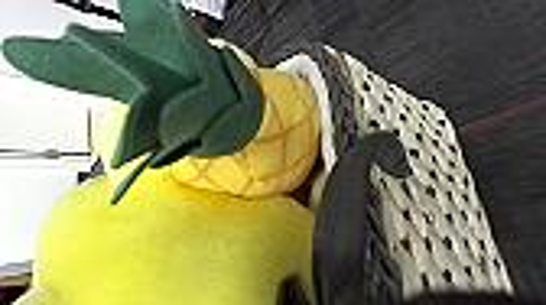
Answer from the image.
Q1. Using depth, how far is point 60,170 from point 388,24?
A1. approx. 3187 millimeters

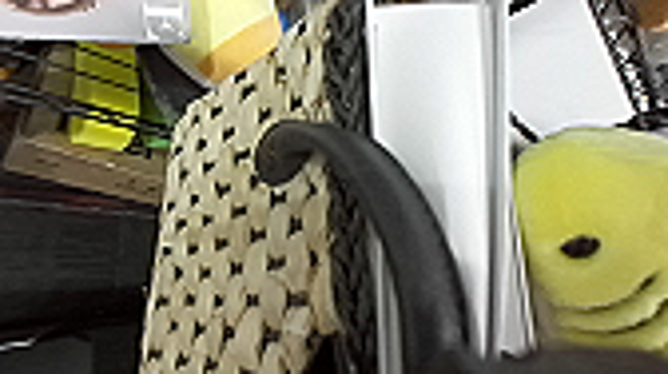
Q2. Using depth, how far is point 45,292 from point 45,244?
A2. approx. 100 millimeters

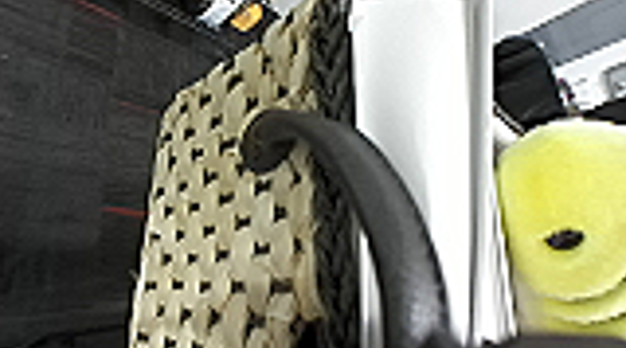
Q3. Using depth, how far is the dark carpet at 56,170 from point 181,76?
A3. approx. 515 millimeters

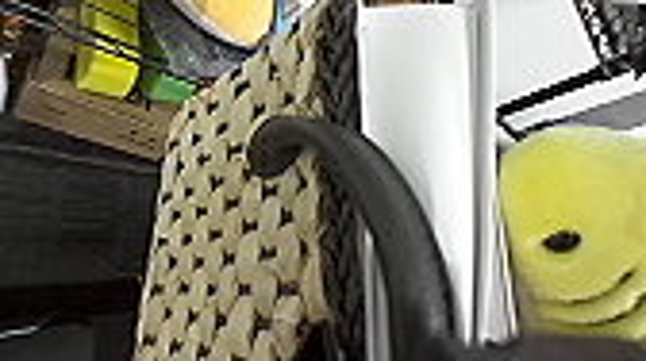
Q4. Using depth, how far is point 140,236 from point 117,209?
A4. approx. 90 millimeters

